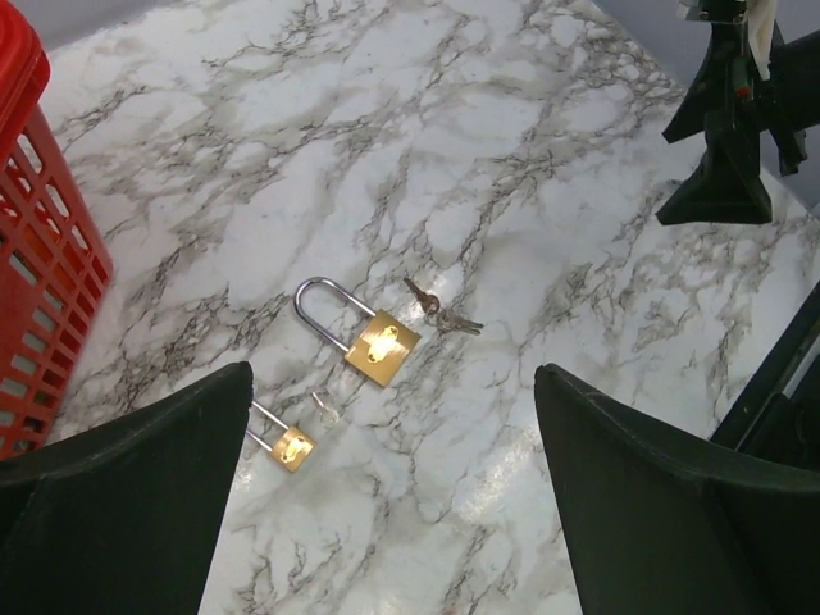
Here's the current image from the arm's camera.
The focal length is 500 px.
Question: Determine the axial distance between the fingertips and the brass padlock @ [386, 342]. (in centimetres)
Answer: I'd say 18.3 centimetres.

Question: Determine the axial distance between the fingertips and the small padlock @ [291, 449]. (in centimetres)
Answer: I'd say 9.5 centimetres.

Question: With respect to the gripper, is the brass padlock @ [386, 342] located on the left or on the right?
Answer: My answer: left.

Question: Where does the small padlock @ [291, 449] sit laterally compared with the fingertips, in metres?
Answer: 0.092 metres left or so.

